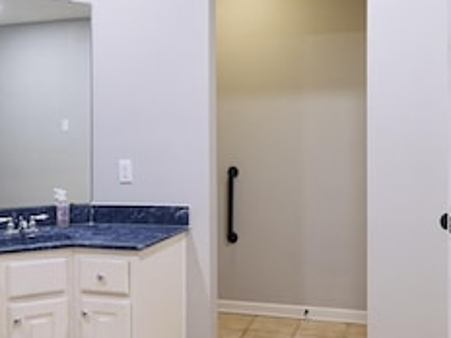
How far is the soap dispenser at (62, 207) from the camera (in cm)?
283.8
